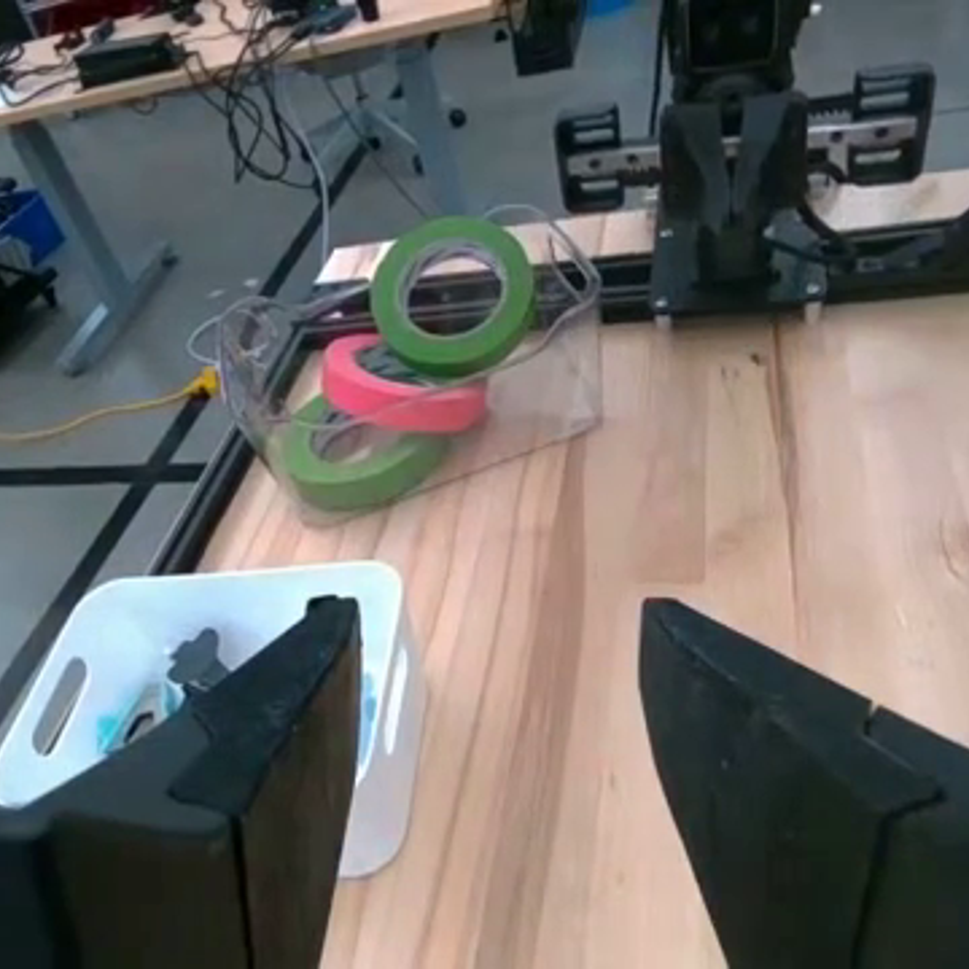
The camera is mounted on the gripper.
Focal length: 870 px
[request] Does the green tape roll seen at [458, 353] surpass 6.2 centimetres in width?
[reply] Yes.
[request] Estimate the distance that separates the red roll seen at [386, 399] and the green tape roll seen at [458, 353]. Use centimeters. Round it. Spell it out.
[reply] Six centimetres.
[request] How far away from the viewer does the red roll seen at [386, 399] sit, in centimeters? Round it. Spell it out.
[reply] Fifty-nine centimetres.
